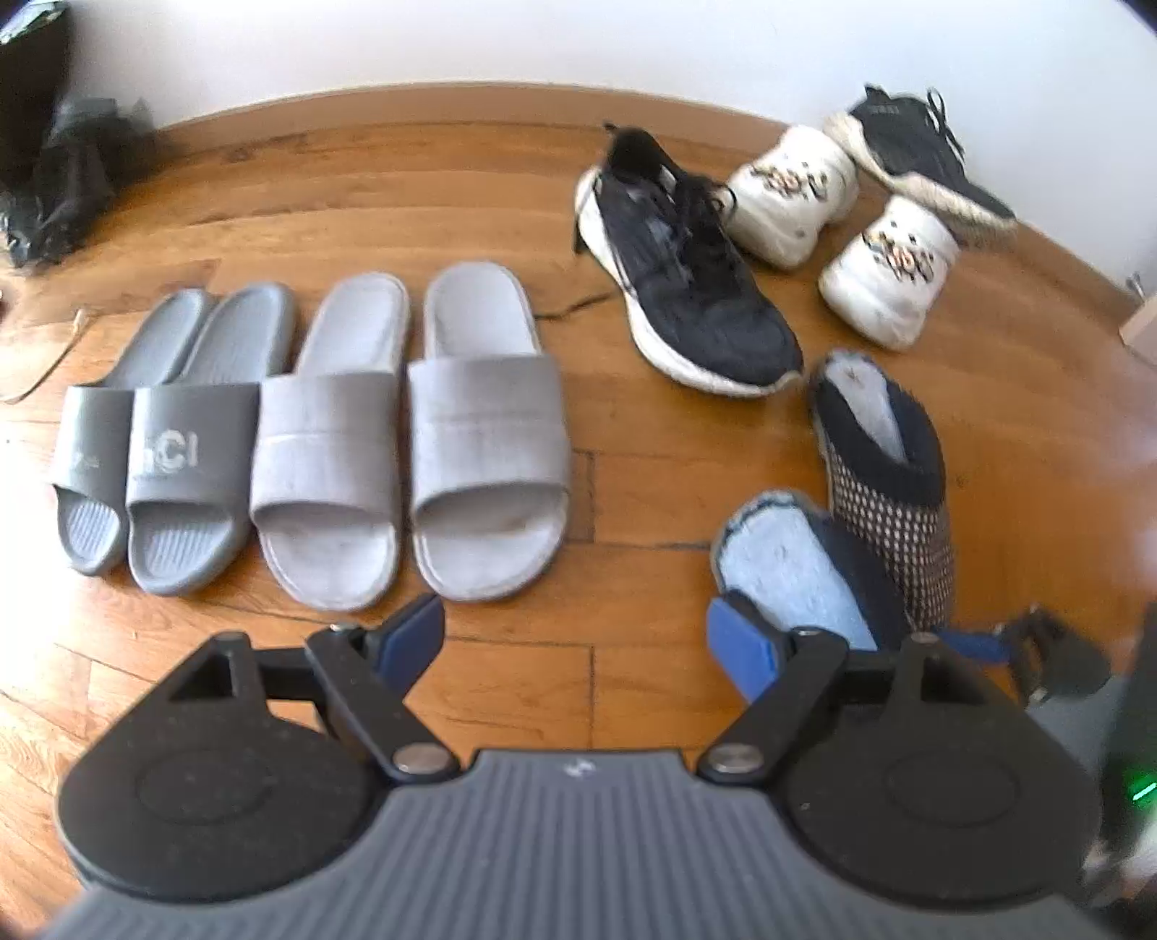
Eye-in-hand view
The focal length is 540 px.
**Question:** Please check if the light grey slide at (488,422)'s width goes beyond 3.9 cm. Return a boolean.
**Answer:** true

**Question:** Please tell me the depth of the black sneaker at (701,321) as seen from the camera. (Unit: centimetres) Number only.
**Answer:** 34.1

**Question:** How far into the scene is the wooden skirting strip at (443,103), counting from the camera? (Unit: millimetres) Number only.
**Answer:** 490

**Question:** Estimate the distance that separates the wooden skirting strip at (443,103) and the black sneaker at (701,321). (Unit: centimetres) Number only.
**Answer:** 43.1

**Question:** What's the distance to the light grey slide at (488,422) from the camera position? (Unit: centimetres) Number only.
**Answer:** 29.6

